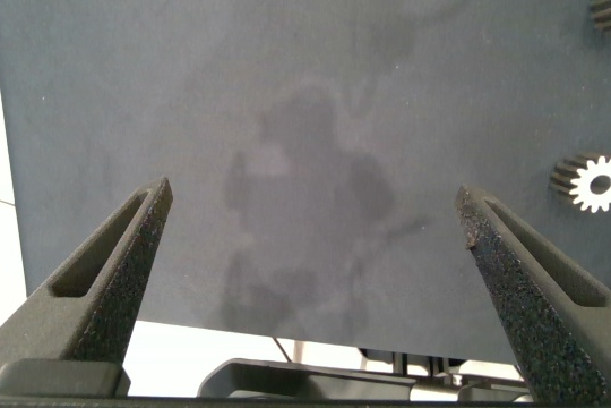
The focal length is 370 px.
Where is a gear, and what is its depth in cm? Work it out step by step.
Location: (588, 177)
Opposite edges: (591, 154), (591, 211)
Apparent span = 211 - 154 = 57 px
Real span ≈ 4.3 cm
Distance from the camera = focal length · real span / apparent span = 370 · 4.3 / 57 = 27.9 cm
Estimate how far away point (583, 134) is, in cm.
28.7
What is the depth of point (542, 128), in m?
0.288
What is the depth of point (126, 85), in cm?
29.7
